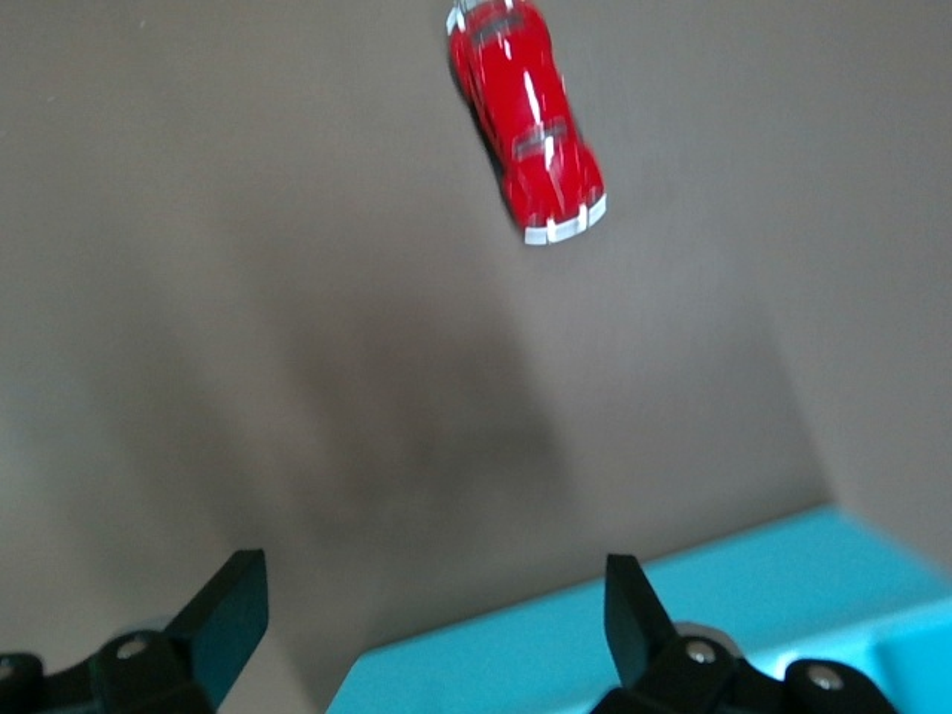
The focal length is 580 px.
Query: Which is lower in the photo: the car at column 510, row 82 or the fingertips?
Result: The fingertips
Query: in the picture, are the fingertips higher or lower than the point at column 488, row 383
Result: Lower
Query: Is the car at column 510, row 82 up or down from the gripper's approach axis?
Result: Up
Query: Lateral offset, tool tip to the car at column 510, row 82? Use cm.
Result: Right: 2.6 cm
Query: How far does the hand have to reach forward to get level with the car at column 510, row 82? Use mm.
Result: Around 119 mm
